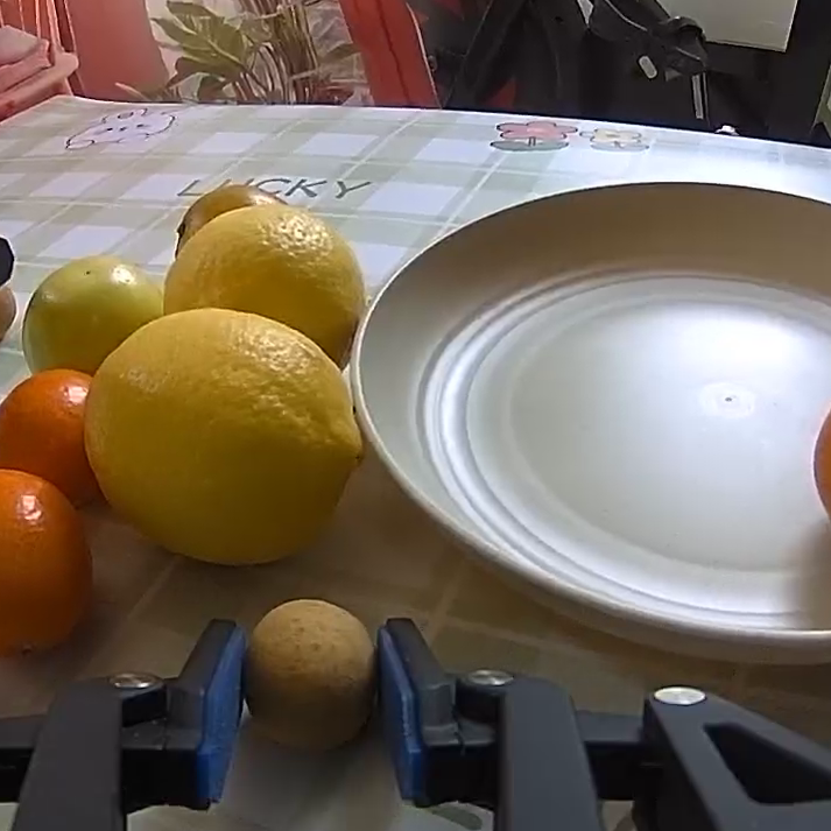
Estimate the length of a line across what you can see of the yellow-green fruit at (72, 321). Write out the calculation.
True size ≈ 4.3 cm
Edge pixels: (26, 361), (137, 267)
Apparent size = √((137 - 26)² + (361 - 267)²) = 145 px
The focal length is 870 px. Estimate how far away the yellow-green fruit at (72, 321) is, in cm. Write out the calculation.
Distance from the camera = focal length × true size / apparent size = 870 × 4.3 / 145 = 25.8 cm
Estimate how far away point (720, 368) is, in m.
0.224
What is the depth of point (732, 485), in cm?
18.9
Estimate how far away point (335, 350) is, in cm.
22.3
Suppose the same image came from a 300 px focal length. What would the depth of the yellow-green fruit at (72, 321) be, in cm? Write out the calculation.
Distance from the camera = focal length × true size / apparent size = 300 × 4.3 / 145 = 8.9 cm
